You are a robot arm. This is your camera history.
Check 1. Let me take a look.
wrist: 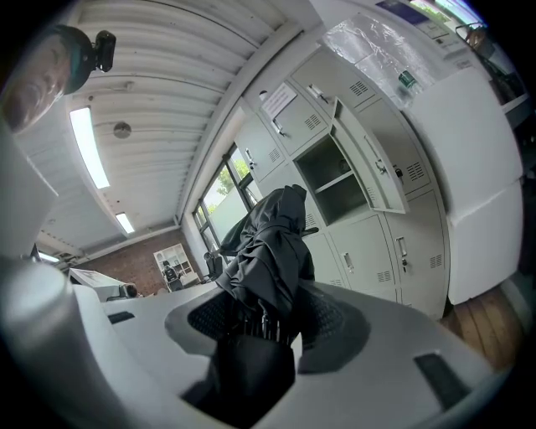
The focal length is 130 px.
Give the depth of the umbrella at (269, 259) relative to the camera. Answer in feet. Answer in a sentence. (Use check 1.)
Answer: That's 0.3 feet.
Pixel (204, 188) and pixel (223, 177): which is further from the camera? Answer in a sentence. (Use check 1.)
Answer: That would be pixel (204, 188).
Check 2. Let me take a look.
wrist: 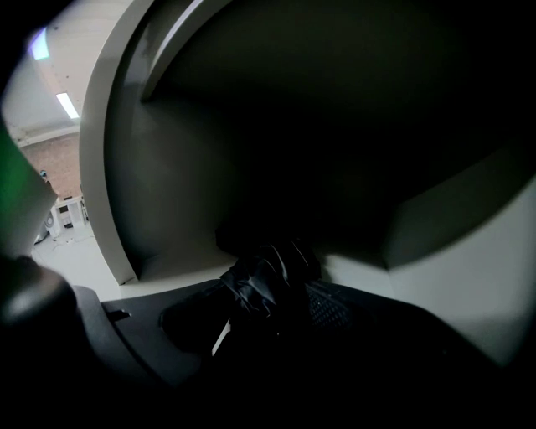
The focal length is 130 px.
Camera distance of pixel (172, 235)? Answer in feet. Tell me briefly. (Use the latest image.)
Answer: 0.5 feet or so.
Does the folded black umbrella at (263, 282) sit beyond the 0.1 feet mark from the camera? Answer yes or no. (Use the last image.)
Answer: yes
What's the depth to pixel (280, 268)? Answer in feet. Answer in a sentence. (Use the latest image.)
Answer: I'd say 0.3 feet.
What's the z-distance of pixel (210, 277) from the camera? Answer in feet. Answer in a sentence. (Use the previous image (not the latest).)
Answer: Pixel (210, 277) sits about 7.9 feet away.
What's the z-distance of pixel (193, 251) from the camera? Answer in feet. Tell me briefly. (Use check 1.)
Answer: 12.5 feet.
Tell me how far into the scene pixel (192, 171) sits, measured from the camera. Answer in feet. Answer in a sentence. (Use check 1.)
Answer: Its depth is about 7.4 feet.
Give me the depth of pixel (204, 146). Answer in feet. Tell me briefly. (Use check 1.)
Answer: Estimated at 5.9 feet.
